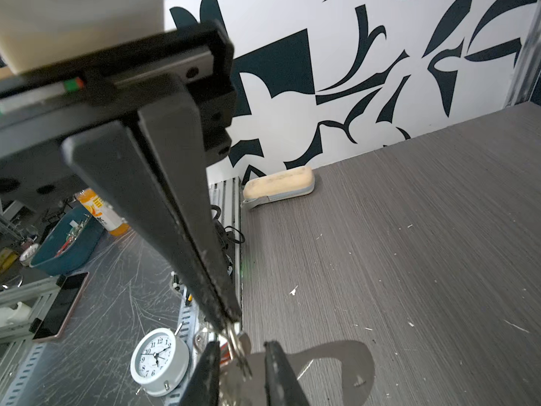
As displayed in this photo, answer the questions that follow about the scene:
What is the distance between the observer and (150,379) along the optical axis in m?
0.351

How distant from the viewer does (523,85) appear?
672 mm

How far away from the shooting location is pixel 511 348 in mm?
340

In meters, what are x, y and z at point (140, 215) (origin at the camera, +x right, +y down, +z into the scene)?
(-0.042, 0.004, 0.077)

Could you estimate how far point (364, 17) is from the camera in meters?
0.566

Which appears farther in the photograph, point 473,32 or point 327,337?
point 473,32

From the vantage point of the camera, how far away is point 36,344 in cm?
50.4

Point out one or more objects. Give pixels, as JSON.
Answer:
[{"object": "small ring", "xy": [235, 344]}]

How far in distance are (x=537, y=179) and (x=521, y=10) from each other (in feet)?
1.159

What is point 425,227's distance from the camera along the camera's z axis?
0.488 meters

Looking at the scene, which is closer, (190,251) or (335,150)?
(190,251)

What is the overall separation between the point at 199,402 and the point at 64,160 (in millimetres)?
81

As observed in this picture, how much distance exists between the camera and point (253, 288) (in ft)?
1.578

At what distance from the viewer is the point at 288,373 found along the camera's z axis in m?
0.073

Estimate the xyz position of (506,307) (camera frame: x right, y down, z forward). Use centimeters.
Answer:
(31.6, 13.3, 37.2)

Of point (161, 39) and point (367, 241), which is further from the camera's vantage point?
point (367, 241)

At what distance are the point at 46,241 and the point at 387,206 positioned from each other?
36.92 inches

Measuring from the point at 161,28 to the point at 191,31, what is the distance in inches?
0.44
